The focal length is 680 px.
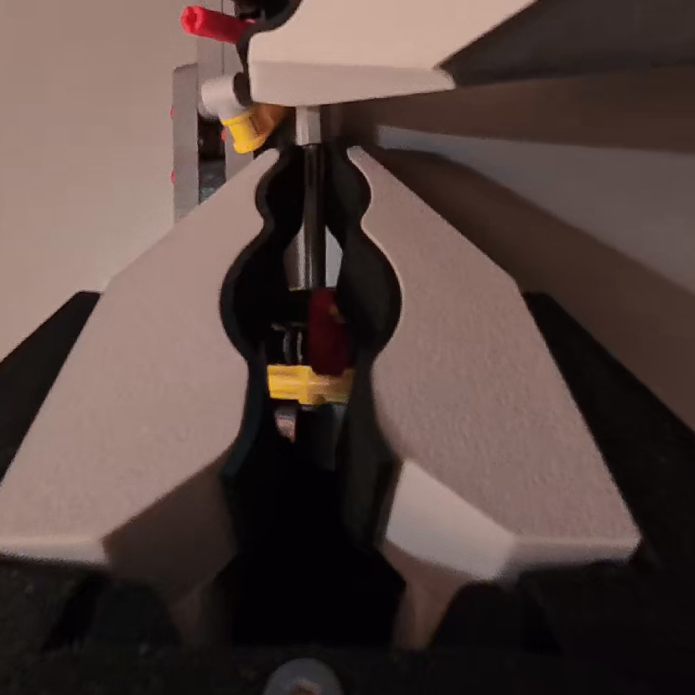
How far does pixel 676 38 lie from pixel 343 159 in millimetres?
74

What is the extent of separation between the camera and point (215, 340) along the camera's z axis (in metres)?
0.088

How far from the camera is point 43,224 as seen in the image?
0.589 feet

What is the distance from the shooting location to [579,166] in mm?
131

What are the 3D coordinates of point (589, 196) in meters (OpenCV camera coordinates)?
(0.047, -0.031, 0.131)

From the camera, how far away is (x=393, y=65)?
81mm

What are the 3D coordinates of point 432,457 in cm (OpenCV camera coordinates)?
(0.9, 1.0, 7.6)

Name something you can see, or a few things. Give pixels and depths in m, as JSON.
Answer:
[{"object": "thin grey-and-black rod", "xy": [308, 215], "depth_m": 0.132}]

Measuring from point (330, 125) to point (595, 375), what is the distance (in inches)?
3.47

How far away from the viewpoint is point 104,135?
17.1 cm

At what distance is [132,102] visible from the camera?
16.7 centimetres

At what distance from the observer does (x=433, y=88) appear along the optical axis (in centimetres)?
8.2

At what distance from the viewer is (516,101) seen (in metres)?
0.134
